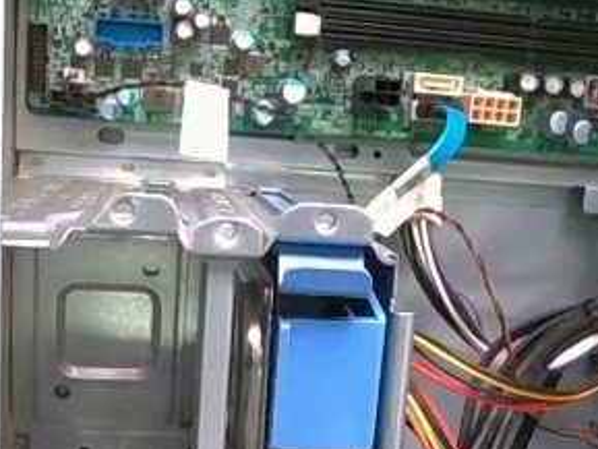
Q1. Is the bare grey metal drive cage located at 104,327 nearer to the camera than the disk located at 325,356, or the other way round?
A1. It's the disk.

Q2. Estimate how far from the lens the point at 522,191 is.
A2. It's 32cm away.

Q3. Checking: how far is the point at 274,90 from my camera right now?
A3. Its depth is about 29cm.

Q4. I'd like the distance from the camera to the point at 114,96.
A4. It's about 28cm away.

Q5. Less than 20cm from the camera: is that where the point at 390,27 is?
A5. no

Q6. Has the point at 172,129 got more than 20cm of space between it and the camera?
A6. yes

